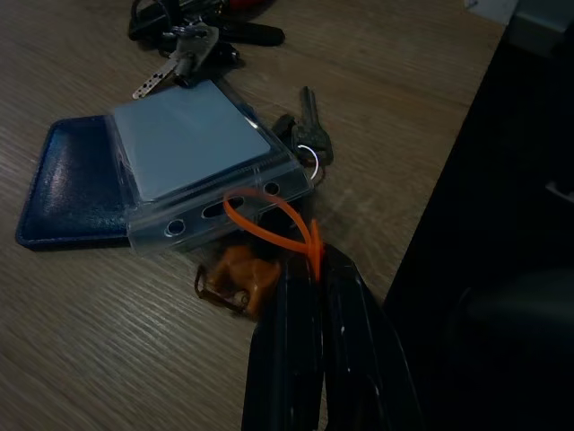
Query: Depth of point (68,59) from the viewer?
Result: 25.0 cm or so.
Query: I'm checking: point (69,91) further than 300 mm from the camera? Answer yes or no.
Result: no
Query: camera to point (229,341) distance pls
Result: I'd estimate 15.7 cm.
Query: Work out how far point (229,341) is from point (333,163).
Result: That's roughly 10.8 cm.
